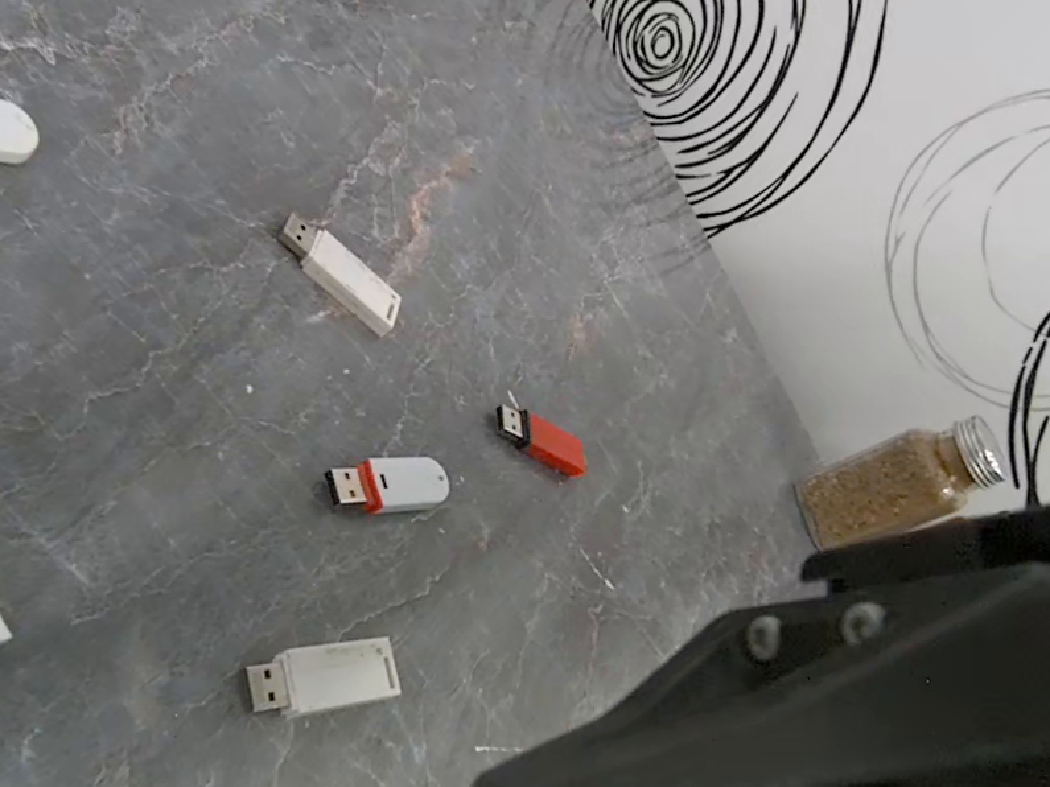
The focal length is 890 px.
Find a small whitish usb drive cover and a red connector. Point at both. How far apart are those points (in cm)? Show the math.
Small whitish usb drive cover: at (338, 273), depth ≈ 33.7 cm
Red connector: at (540, 439), depth ≈ 39.2 cm
Gap in the image plane ≈ 9.9 cm
Depth gap = 39.2 - 33.7 = 5.5 cm
Distance = √(gap in the image plane² + depth gap²) = √(9.9² + 5.5²) = 11.3 cm
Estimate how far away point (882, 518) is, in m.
0.569
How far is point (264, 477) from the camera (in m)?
0.284
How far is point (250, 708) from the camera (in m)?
0.250
